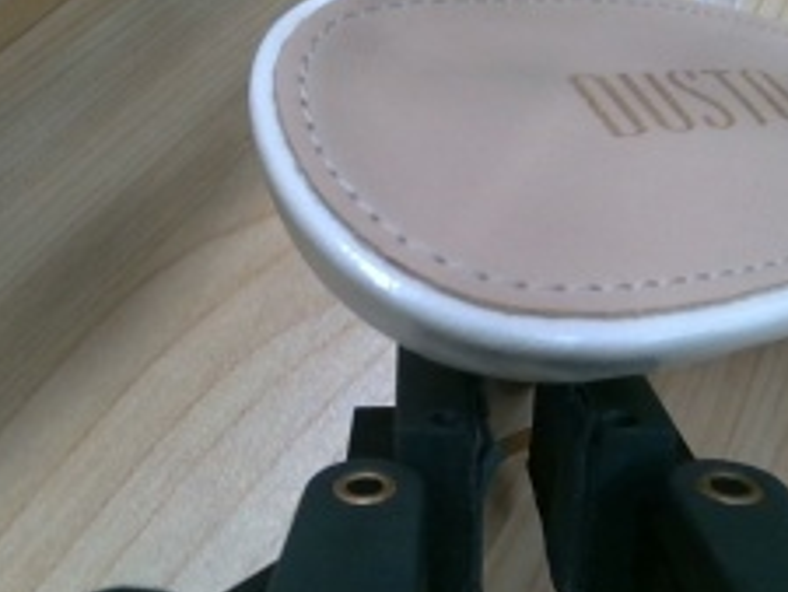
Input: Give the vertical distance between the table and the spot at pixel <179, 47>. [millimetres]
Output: 0
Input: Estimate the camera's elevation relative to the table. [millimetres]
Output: 112
